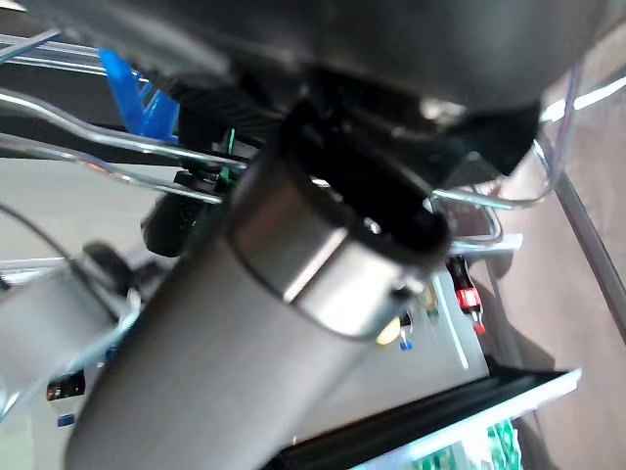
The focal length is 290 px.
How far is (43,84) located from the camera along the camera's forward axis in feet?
1.893

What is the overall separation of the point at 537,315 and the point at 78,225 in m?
1.510

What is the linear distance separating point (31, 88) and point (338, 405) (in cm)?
101.8

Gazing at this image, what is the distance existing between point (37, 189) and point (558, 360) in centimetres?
169.7

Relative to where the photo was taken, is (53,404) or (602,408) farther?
(602,408)

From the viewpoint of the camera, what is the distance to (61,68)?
0.566 metres

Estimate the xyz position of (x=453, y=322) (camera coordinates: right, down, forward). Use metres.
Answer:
(0.507, 0.260, 1.079)

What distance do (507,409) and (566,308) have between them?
0.563m

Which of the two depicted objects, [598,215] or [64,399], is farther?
[598,215]

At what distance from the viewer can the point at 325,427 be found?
2.618ft

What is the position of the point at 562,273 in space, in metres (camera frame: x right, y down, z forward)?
(0.869, 0.077, 1.028)

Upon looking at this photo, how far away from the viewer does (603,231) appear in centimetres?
89.3

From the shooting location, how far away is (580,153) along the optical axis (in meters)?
0.933

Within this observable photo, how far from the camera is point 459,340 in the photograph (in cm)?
106.0

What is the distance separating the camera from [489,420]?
0.671 metres

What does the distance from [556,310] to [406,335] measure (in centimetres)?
71.6

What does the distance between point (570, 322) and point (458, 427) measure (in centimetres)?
70.2

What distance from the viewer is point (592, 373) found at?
96.7 centimetres

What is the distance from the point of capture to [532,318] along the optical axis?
3.668 ft

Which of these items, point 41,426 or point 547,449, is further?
point 547,449

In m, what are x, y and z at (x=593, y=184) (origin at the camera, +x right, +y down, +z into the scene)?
(0.868, -0.209, 0.906)
